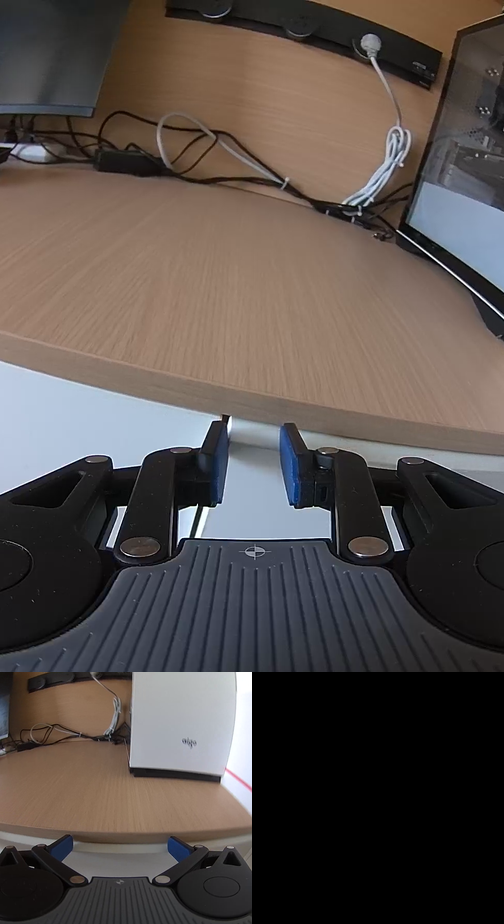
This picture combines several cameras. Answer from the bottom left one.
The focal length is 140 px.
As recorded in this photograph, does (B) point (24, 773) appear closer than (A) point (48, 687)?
Yes

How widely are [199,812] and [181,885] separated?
0.15m

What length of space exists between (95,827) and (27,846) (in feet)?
0.28

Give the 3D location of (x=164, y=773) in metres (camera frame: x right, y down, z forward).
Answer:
(0.072, -0.046, 0.262)

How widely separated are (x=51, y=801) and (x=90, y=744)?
1.408ft

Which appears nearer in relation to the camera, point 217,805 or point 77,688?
point 217,805

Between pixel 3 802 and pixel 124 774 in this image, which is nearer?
pixel 3 802

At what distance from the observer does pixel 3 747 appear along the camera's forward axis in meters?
0.55

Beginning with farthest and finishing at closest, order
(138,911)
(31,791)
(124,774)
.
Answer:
1. (124,774)
2. (31,791)
3. (138,911)

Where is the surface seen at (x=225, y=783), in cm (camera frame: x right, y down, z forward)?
(20.9, -3.1, 24.9)

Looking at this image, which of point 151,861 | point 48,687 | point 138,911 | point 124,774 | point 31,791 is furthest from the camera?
point 48,687

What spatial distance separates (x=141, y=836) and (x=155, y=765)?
0.15m

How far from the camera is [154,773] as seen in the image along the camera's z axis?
0.26 metres

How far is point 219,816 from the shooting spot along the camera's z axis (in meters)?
0.17

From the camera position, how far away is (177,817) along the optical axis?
16.8cm

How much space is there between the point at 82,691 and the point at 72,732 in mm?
210

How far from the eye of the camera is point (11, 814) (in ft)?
0.46

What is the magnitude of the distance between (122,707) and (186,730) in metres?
0.46

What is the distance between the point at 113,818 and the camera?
16.3 cm

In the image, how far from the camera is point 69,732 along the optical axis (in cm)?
59.6

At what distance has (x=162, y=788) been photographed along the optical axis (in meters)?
0.23

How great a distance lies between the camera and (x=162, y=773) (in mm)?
262

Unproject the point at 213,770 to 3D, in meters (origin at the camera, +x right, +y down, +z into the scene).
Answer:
(0.181, -0.056, 0.254)
